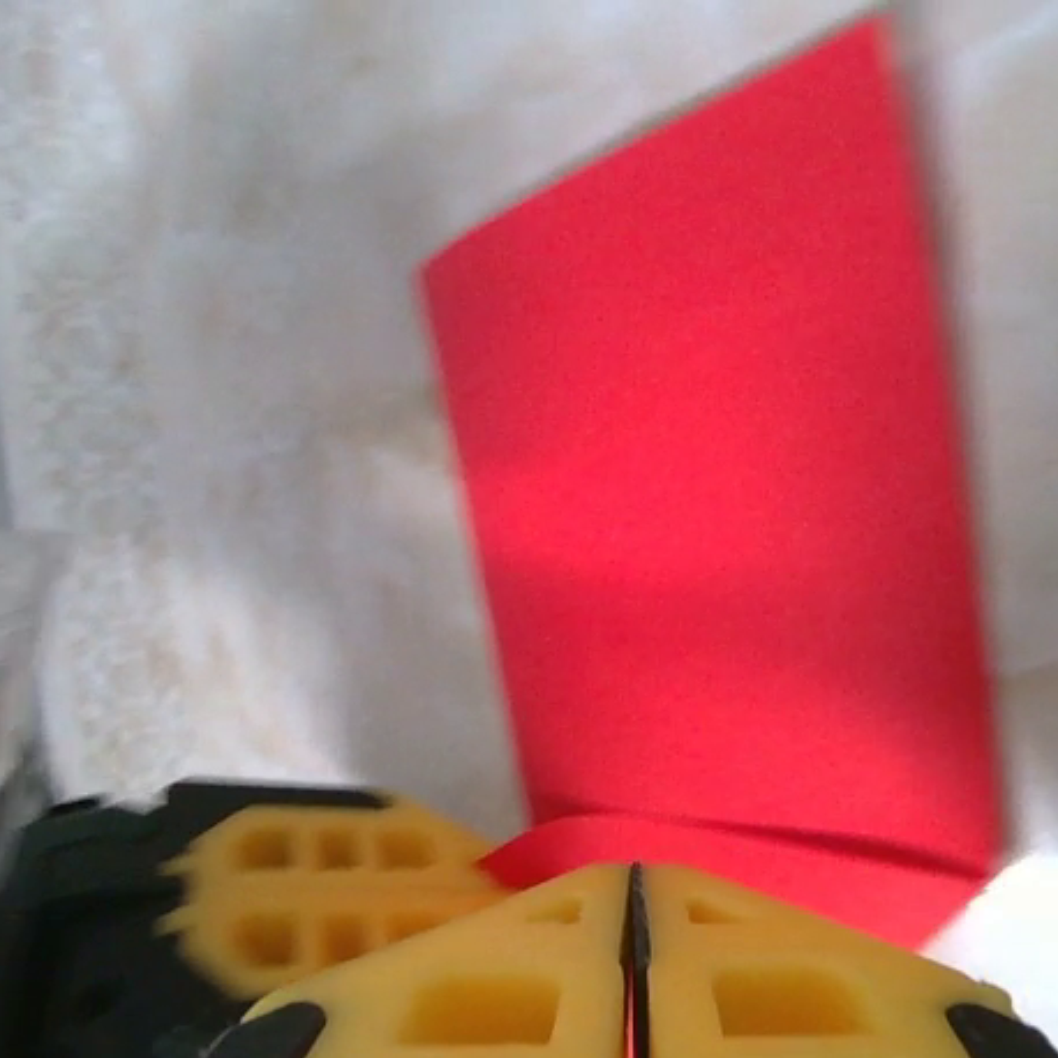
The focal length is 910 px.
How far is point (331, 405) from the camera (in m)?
0.212
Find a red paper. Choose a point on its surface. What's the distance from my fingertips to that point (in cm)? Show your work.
Where the fingertips would meet: pixel (639, 907), depth: about 9.3 cm
Red paper: pixel (691, 352), depth: about 12.8 cm
Forward = object depth - fingertip depth = 12.8 - 9.3 = 3.5 cm
Right of the fingertips: about 0.8 cm
Down from the fingertips: about -6.5 cm
Straight-line distance = sqrt(forward^2 + right^2 + down^2) = sqrt(3.5^2 + 0.8^2 + (-6.5)^2) = 7.4 cm
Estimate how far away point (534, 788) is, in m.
0.172
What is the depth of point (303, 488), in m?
0.230
